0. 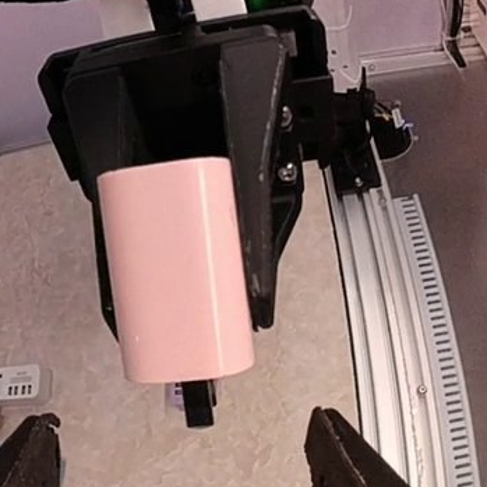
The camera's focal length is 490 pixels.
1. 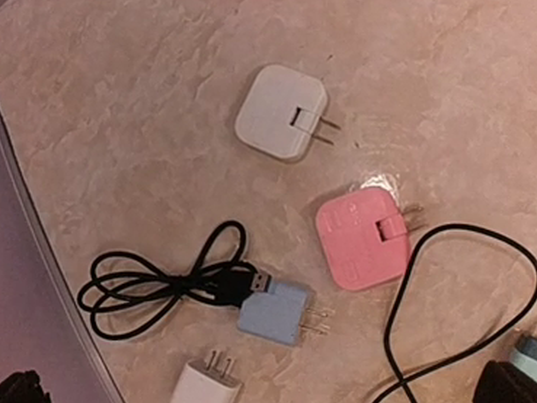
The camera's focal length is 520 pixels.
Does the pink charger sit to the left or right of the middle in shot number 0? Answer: Left
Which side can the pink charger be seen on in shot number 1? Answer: Right
